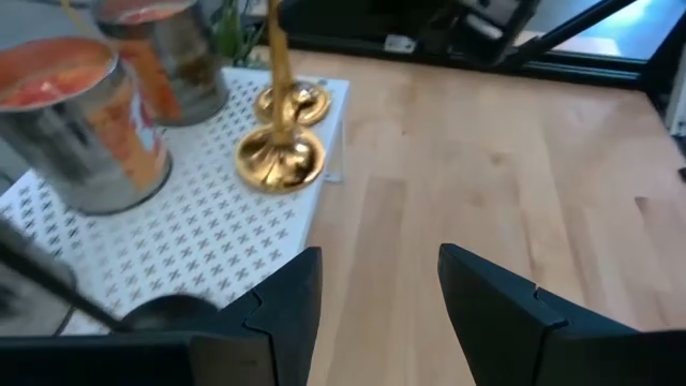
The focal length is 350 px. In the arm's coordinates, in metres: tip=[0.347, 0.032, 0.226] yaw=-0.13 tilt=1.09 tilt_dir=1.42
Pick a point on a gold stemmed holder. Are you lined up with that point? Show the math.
Gold stemmed holder: at (280, 151)
Where the gripper would land if lowered straight down: below the image
Gap right in the image ≈ -0.056 m
Gap up in the image ≈ 0.135 m
Image right, in the arm's axes = (cos(yaw), sin(yaw)) = (cos(-0.13), sin(-0.13)) = (0.992, -0.130)
Image up, in the arm's axes = (-sin(yaw), cos(yaw)) = (0.130, 0.992)
Move = gap right × image right + gap up × image up = -0.056 × (0.992, -0.130) + 0.135 × (0.130, 0.992) = (-0.038, 0.141) m
New position = tip + move = (0.347, 0.032) + (-0.038, 0.141) = (0.309, 0.173) m
Length of the move = √((-0.038)² + 0.141²) = 0.146 m
Lined up (within 0.02 m)? 0.146 ≥ 0.02, so no
